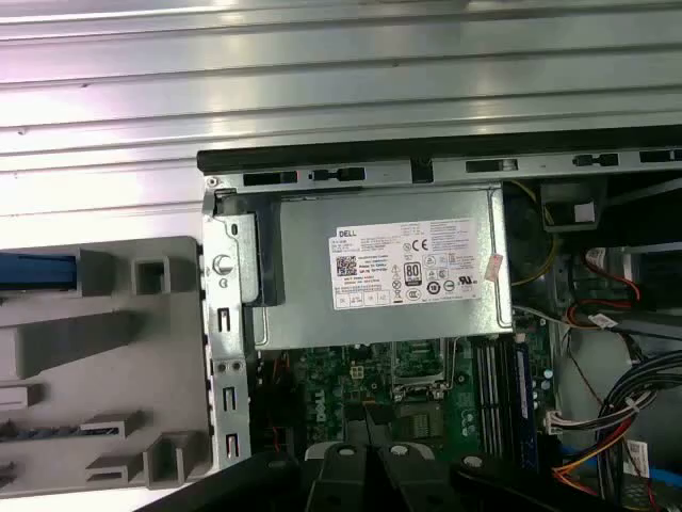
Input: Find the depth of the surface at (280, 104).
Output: 38.1 cm
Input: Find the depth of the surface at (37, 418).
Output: 35.7 cm
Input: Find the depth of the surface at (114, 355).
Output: 36.2 cm
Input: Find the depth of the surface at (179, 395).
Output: 36.3 cm
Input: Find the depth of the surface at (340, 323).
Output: 21.9 cm
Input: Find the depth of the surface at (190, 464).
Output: 33.8 cm
